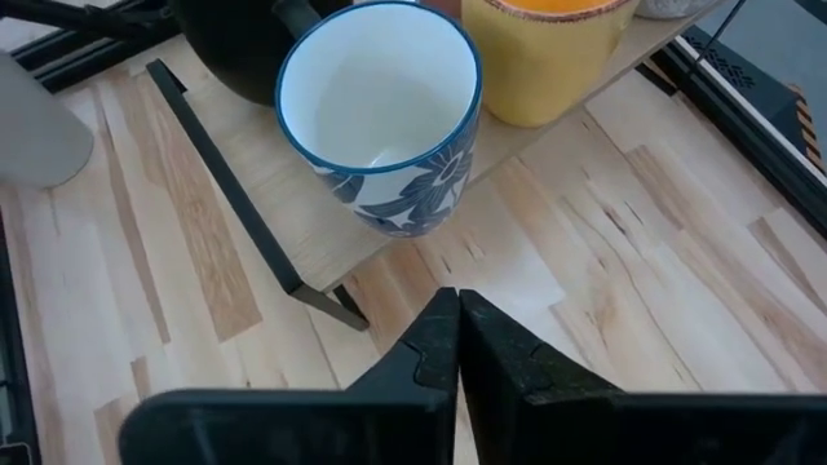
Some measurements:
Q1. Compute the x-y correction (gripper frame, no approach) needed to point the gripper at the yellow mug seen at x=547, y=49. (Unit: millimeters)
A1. right by 52; up by 69

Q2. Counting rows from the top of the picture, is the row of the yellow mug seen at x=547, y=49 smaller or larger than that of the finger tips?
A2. smaller

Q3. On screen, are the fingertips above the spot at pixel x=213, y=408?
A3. yep

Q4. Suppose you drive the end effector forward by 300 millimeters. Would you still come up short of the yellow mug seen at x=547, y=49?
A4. nope

